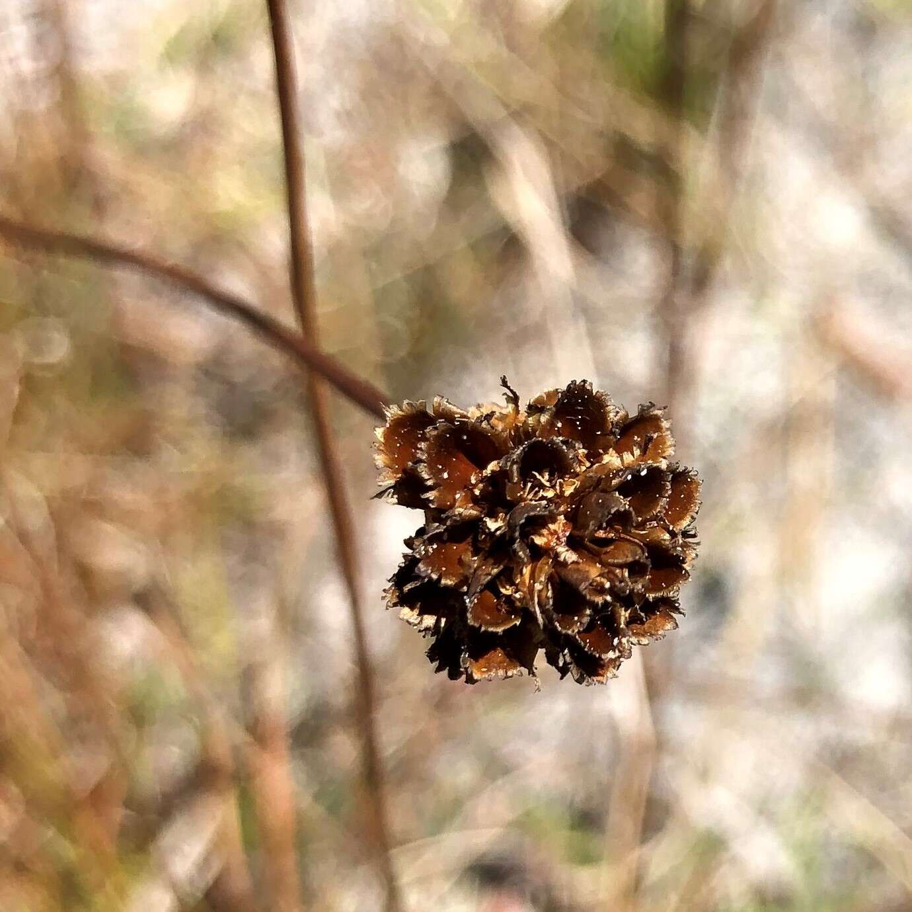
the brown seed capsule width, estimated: 1.4 cm
